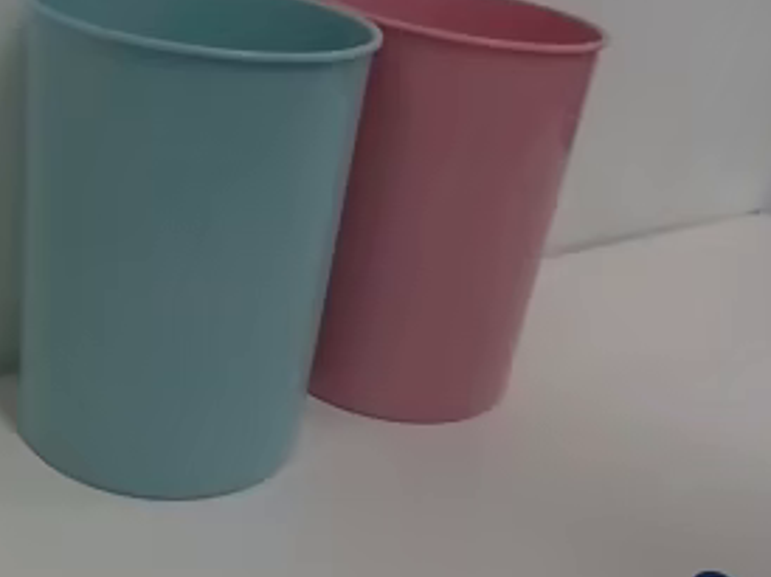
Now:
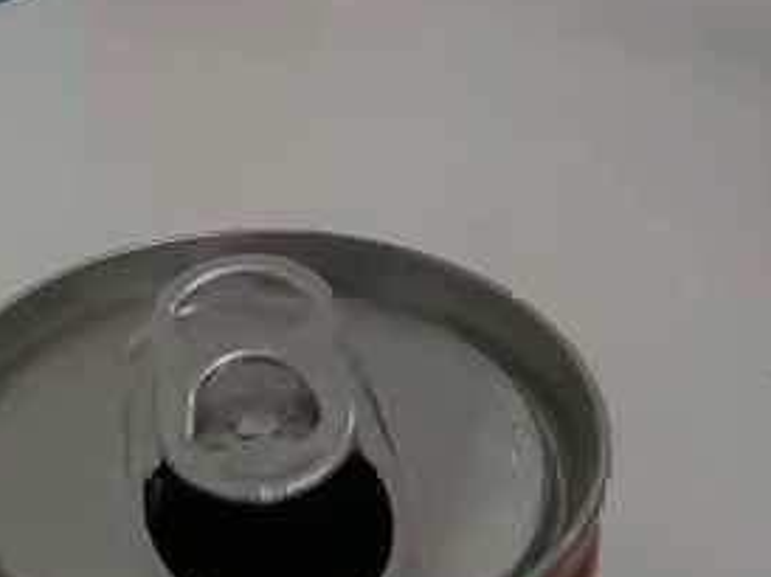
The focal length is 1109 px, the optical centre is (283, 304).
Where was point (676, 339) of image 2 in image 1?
out of view
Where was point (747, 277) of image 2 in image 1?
out of view
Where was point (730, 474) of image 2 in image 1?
out of view
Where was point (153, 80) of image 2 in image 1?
out of view
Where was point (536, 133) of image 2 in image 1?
out of view
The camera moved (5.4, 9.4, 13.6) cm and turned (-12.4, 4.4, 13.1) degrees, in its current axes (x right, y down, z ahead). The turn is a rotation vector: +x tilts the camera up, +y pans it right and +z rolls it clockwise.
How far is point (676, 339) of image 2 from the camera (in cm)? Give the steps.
Match in image 1: out of view, so can't triangulate
Depth ~ 25.1 cm
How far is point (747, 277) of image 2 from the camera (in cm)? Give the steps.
Match in image 1: out of view, so can't triangulate
Depth ~ 26.9 cm
